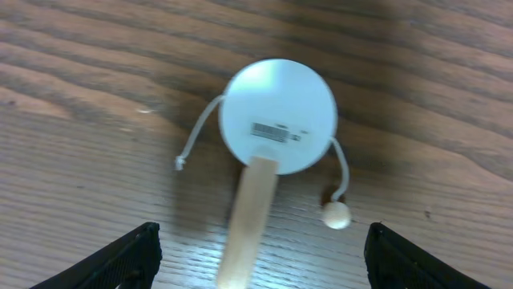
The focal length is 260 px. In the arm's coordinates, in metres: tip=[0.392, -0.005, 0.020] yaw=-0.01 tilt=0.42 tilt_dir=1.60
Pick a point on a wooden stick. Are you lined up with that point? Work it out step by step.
Wooden stick: pixel (259, 180)
Spot straight below the gripper: (256, 223)
Offset right in the image ≈ 0.001 m
Offset up in the image ≈ 0.019 m
Image right, in the arm's axes = (cos(yaw), sin(yaw)) = (cos(-0.01), sin(-0.01)) = (1.000, -0.010)
Image up, in the arm's axes = (-sin(yaw), cos(yaw)) = (0.010, 1.000)
Move = offset right × image right + offset up × image up = 0.001 × (1.000, -0.010) + 0.019 × (0.010, 1.000) = (0.001, 0.019) m
New position = tip + move = (0.392, -0.005) + (0.001, 0.019) = (0.393, 0.014) m
Length of the move = √(0.001² + 0.019²) = 0.019 m
Lined up (within 0.02 m)? 0.019 < 0.02, so yes
